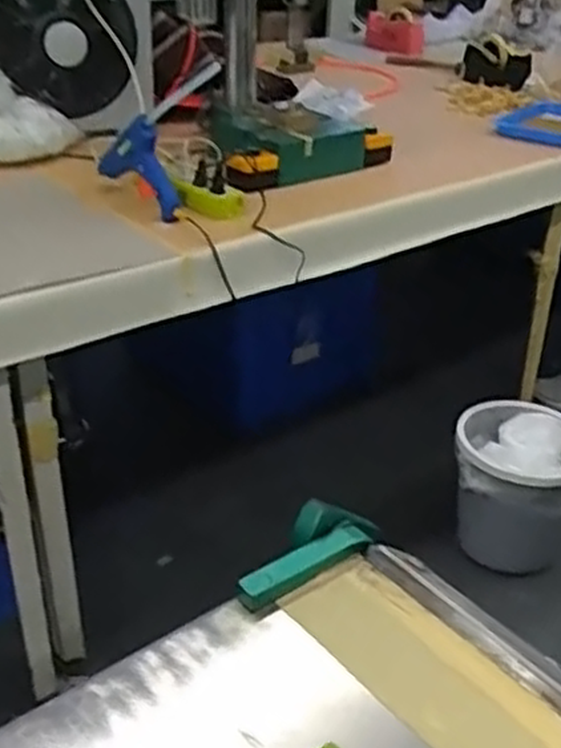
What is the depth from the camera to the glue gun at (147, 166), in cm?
133.5
